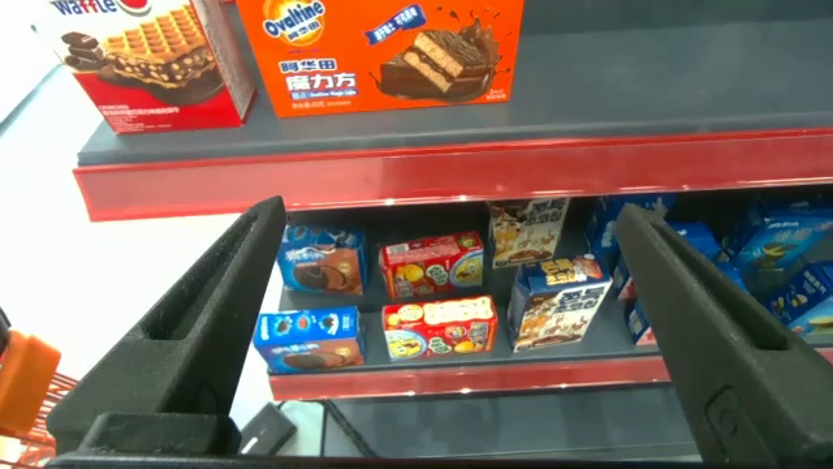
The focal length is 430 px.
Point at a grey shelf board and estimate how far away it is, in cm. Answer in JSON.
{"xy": [710, 77], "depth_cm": 33.9}
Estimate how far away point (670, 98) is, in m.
0.319
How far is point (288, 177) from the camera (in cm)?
29.4
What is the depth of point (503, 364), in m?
0.579
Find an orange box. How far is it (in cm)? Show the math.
Location: (383, 54)
Opposite edges: (257, 58), (516, 58)
Size in the image = 516 - 257 = 259 px
Actual size ≈ 16.9 cm
Depth = focal length * actual size / size in the image = 430 * 16.9 / 259 = 28.1 cm
